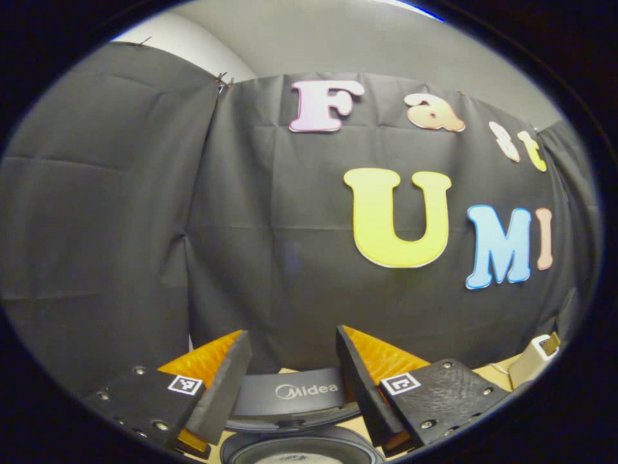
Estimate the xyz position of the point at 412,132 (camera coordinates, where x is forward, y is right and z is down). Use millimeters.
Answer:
(612, 395, -418)

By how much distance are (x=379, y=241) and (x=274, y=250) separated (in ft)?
1.03

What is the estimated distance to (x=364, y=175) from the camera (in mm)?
600

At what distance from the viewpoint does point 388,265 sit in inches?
22.04

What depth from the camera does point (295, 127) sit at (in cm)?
67.9

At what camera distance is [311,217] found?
61.2 centimetres

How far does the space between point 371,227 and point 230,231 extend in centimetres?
44.1

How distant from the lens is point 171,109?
0.52m

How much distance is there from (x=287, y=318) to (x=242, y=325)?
176 mm

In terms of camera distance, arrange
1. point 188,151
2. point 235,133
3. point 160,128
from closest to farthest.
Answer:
point 160,128, point 188,151, point 235,133

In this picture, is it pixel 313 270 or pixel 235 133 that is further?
pixel 235 133

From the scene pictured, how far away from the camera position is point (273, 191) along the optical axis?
2.110 ft

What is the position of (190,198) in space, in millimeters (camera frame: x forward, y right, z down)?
(658, -436, -144)

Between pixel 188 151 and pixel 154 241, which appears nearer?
pixel 154 241

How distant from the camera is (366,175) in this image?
599 millimetres

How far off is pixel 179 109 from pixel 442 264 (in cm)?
113.9

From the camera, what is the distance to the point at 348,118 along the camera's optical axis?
0.66 meters

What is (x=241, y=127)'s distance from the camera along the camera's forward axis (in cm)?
71.0

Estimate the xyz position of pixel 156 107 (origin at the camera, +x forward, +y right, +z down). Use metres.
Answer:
(0.456, -0.540, -0.522)

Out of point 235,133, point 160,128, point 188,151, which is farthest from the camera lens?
point 235,133

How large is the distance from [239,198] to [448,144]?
2.648 feet

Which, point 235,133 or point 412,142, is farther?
point 235,133

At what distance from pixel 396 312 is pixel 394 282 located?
0.11m
